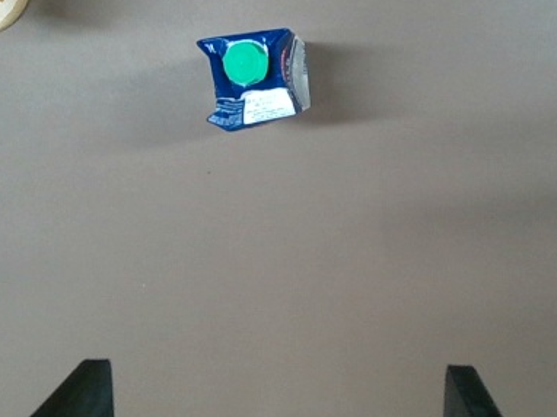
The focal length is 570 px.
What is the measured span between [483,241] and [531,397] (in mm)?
205

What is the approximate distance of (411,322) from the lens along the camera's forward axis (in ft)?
2.15

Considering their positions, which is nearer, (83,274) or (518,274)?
(518,274)

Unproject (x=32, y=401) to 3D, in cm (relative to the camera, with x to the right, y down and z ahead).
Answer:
(-29.8, 23.4, 71.5)

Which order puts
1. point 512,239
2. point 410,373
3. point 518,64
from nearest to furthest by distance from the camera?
1. point 518,64
2. point 512,239
3. point 410,373

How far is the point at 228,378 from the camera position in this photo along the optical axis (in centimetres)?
68.9

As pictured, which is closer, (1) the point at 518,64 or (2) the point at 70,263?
(1) the point at 518,64

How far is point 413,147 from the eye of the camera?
610 millimetres

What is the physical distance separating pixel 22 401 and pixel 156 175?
332 mm

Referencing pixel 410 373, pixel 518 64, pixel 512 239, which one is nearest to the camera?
pixel 518 64

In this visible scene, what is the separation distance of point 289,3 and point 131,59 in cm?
18.0

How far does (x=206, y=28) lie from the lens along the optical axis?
1.966 feet

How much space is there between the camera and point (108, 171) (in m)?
0.64

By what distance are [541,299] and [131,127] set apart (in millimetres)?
504

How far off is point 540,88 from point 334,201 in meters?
0.25

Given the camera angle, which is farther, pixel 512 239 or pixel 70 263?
pixel 70 263

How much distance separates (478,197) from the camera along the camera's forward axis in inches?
24.25

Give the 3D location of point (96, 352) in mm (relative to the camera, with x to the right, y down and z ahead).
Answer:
(-215, 170, 694)

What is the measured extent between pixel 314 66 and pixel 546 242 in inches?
12.87

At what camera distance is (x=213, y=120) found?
1.384 ft

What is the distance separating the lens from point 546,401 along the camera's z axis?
665mm

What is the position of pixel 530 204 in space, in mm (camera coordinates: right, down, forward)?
(281, -4, 613)

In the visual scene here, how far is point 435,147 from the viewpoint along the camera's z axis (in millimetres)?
608
